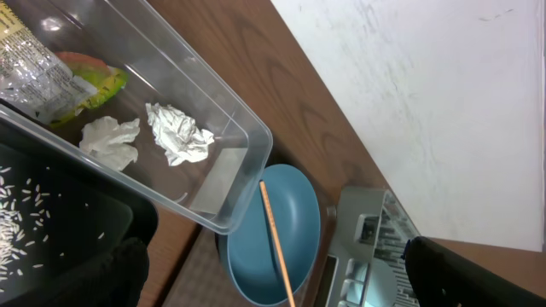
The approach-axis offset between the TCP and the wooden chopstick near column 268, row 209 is 11.3 in.
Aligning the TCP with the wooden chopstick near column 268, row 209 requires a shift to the left.
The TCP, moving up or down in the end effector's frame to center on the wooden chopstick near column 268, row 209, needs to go 7.9 in down.
